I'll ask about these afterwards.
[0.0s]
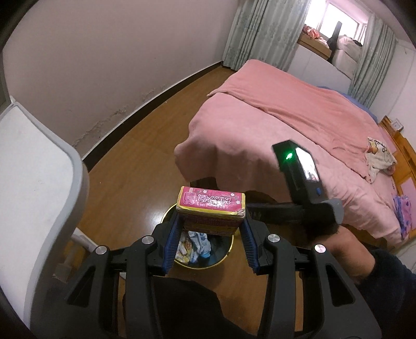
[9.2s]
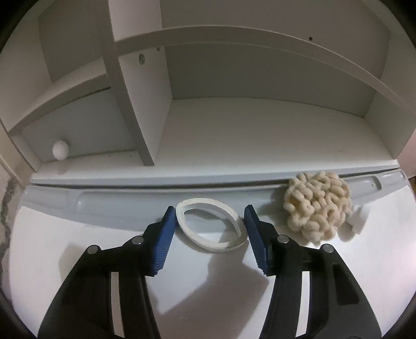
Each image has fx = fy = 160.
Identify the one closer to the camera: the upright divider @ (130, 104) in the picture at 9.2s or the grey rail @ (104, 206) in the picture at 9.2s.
The upright divider.

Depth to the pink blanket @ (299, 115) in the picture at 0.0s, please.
81.7 centimetres.

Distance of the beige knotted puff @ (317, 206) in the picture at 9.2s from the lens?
10.1 centimetres.

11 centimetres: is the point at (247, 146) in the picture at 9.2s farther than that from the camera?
Yep.

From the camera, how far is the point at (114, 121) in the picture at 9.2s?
12.8 centimetres.

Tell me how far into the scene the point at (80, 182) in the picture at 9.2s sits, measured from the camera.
15.0 centimetres.

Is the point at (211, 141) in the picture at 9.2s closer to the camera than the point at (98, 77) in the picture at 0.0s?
Yep.

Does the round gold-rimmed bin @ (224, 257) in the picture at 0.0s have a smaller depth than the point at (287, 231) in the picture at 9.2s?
Nope.

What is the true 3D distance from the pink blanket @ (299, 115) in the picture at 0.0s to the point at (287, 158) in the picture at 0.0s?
85.8 centimetres.

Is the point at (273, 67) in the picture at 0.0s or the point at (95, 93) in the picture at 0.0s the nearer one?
The point at (95, 93) in the picture at 0.0s.

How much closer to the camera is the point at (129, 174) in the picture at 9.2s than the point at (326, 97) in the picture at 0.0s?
120.0 centimetres.

